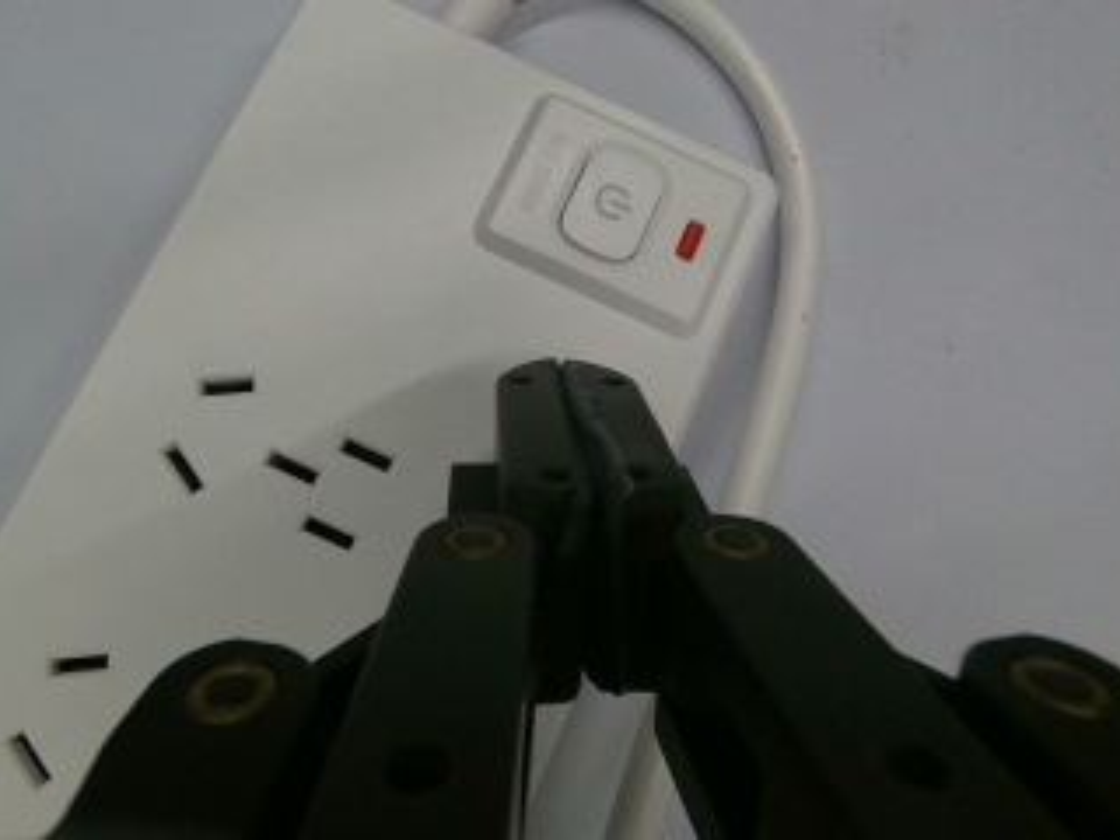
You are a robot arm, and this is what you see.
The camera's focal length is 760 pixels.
> If the image is cropped to the columns between its right edge and the white power strip's center, is the red indicator's center inside the crop? Return JSON.
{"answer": "yes"}
> If the red indicator were shoved straight away from the white power strip, which way would it slide in the camera's view, right or left? Return JSON.
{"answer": "right"}
